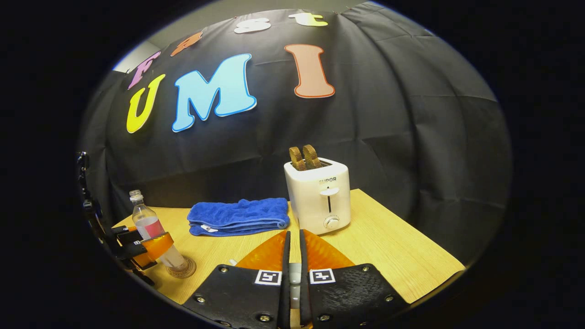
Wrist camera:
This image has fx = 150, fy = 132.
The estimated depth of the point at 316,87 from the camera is 18.2 inches.
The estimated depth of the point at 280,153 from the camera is 19.5 inches.
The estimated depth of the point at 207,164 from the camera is 18.3 inches.
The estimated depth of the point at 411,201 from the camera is 16.5 inches.
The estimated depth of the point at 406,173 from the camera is 16.8 inches.
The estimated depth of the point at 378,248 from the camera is 8.0 inches.
